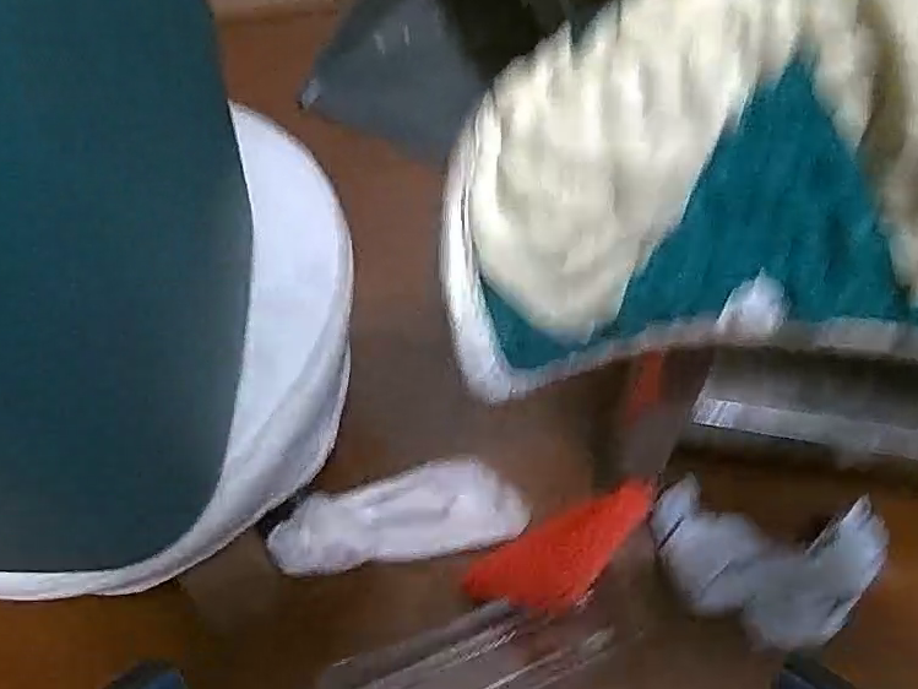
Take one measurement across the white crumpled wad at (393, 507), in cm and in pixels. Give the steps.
Physical span ≈ 5.0 cm
Endpoints: (389, 477), (403, 563)
Span in the image = √((403 - 389)² + (563 - 477)²) = 87 px
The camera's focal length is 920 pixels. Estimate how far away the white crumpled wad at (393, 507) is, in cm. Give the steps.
Depth = focal length × physical span / span in the image = 920 × 5.0 / 87 = 52.9 cm
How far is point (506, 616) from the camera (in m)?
0.50
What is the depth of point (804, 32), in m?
0.21
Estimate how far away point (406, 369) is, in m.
0.57
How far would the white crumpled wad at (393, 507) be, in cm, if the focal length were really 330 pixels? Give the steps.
Depth = focal length × physical span / span in the image = 330 × 5.0 / 87 = 19.0 cm
